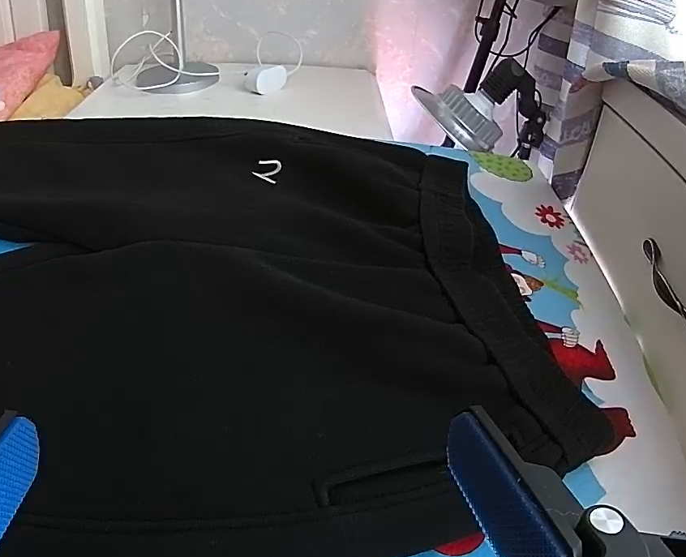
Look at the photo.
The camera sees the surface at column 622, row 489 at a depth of two hundred eighty-two millimetres.
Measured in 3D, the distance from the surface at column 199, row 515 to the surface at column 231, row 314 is one hundred forty-two millimetres.
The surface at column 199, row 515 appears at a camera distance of two hundred thirty-six millimetres.
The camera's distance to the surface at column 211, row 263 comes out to three hundred fifty-nine millimetres.
